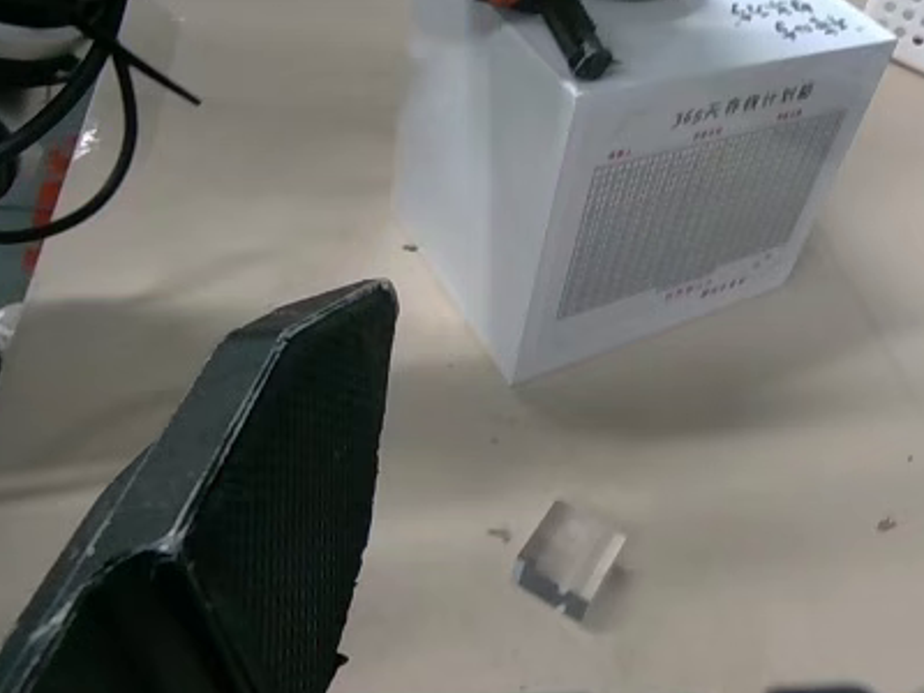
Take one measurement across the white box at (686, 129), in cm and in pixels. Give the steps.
Physical size ≈ 22.8 cm
Opposite edges: (396, 194), (874, 88)
Size in pixels = √((874 - 396)² + (194 - 88)²) = 490 px
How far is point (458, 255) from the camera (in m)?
0.40
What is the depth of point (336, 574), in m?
0.08
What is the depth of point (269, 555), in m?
0.07
